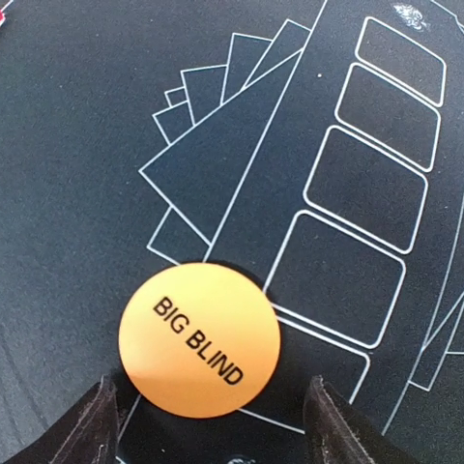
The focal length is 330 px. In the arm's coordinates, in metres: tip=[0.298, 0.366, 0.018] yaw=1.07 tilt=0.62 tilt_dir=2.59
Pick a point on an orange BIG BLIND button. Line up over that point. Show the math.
Orange BIG BLIND button: at (198, 333)
Where the gripper would land: (211, 400)
Offset right in the image ≈ -0.004 m
Offset up in the image ≈ 0.023 m
Image right, in the arm's axes = (cos(yaw), sin(yaw)) = (cos(1.07), sin(1.07)) = (0.480, 0.877)
Image up, in the arm's axes = (-sin(yaw), cos(yaw)) = (-0.877, 0.480)
Move = offset right × image right + offset up × image up = -0.004 × (0.480, 0.877) + 0.023 × (-0.877, 0.480) = (-0.022, 0.008) m
Target = tip + move = (0.298, 0.366) + (-0.022, 0.008) = (0.276, 0.374) m
Length of the move = √((-0.022)² + 0.008²) = 0.023 m
Lined up already (within 0.02 m)? 0.023 ≥ 0.02, so no
